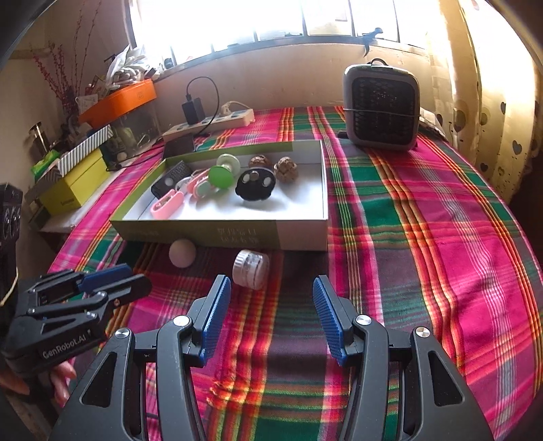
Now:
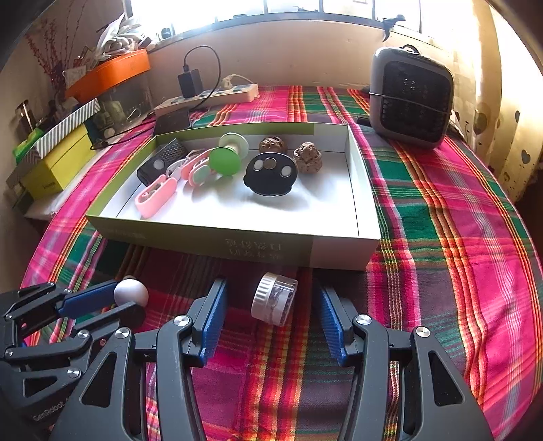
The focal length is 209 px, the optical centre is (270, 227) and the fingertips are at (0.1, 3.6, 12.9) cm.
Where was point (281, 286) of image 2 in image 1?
[253, 256]
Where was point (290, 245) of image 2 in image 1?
[262, 230]
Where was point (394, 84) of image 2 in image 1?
[363, 97]
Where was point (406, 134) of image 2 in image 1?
[379, 141]
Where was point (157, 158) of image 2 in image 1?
[167, 177]
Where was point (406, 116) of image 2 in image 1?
[377, 125]
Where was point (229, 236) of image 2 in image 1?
[219, 226]
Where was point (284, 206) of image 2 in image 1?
[266, 208]
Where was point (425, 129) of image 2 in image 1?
[396, 134]
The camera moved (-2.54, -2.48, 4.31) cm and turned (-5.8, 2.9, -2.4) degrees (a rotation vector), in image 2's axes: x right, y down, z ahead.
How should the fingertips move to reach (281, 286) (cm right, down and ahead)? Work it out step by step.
Match in image 1: (253, 256)
Lens distortion: small
With the camera's turn undone = (253, 256) rotated by (5.8, -2.9, 2.4) degrees = (242, 234)
Shift in y = 234 - 286 = -52 px
Pixels from centre = 234 - 227 = 7 px
Depth = (focal length × move down - pixels from centre × move ahead) / shift = (209 × (-2.48) - 7 × 4.31) / (-52) = (-518.32 - 30.17) / (-52) = -548.49 / (-52) = 10.5 cm
Right of the camera = (x - centre x) × depth / focal length = (281 - 270) × 10.5 / 209 = 0.6 cm
Down from the camera = (y - centre y) × depth / focal length = (286 - 227) × 10.5 / 209 = 3.0 cm
Offset = (right, down, depth) - fingertips = (0.6, 3.0, 10.5) - (0.1, 3.6, 12.9) = (0.5, -0.6, -2.4) cm
Between the fingers? maybe
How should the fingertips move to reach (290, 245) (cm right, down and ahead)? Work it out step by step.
Match in image 1: (262, 230)
Lens distortion: small
With the camera's turn undone = (262, 230) rotated by (5.8, -2.9, 2.4) degrees = (252, 208)
Shift in x = 252 - 290 = -38 px
Pixels from centre = 252 - 270 = -18 px
Depth = (focal length × move right - pixels from centre × move ahead) / shift = (209 × (-2.54) - (-18) × 4.31) / (-38) = (-530.86 - (-77.58)) / (-38) = -453.28 / (-38) = 11.9 cm
Right of the camera = (x - centre x) × depth / focal length = (290 - 270) × 11.9 / 209 = 1.1 cm
Down from the camera = (y - centre y) × depth / focal length = (245 - 227) × 11.9 / 209 = 1.0 cm
Offset = (right, down, depth) - fingertips = (1.1, 1.0, 11.9) - (0.1, 3.6, 12.9) = (1.0, -2.6, -1.0) cm
Between the fingers? no
